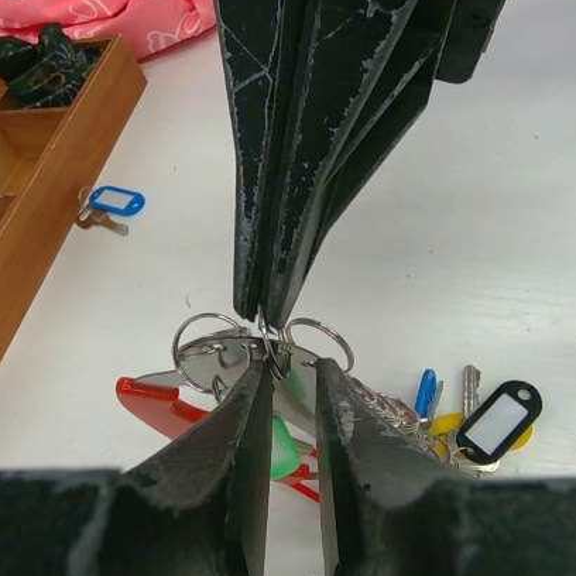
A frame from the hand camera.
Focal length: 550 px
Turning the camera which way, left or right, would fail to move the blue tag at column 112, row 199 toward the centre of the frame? right
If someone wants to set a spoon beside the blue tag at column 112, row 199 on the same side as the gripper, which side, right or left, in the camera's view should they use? right
